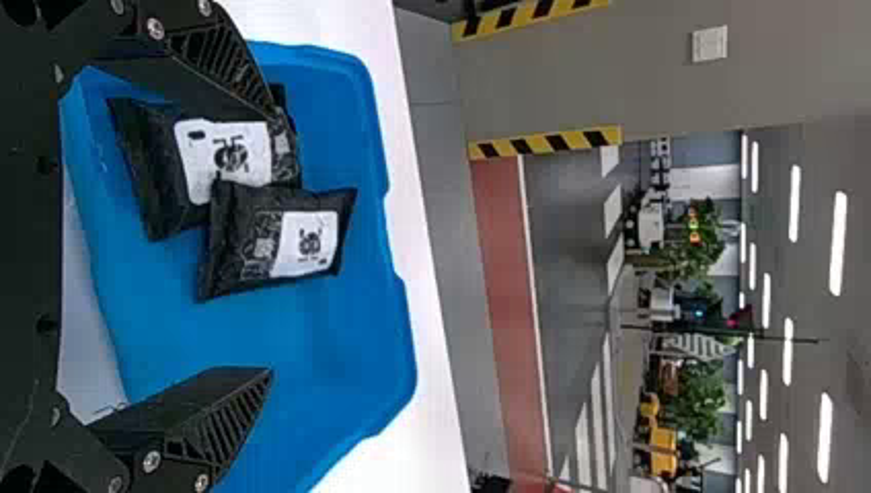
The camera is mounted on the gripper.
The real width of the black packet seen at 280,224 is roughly 8 cm.
